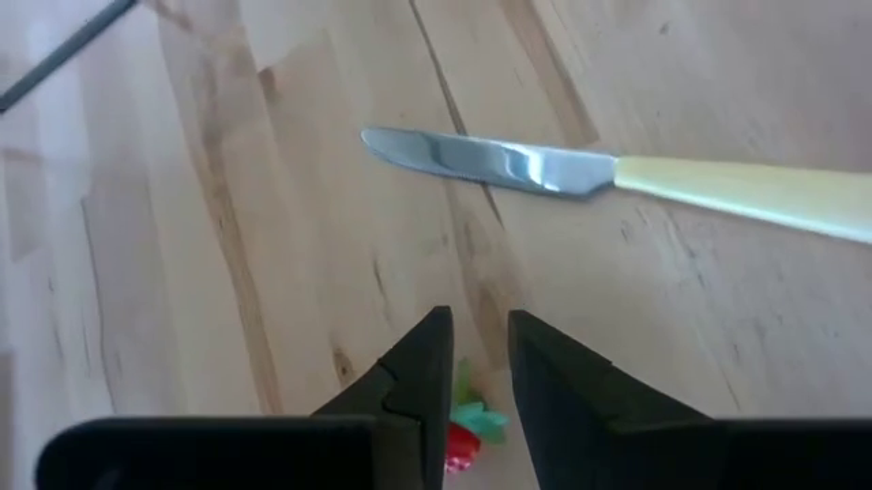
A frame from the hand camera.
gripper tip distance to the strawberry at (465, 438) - 0.05 m
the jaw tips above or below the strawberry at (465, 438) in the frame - above
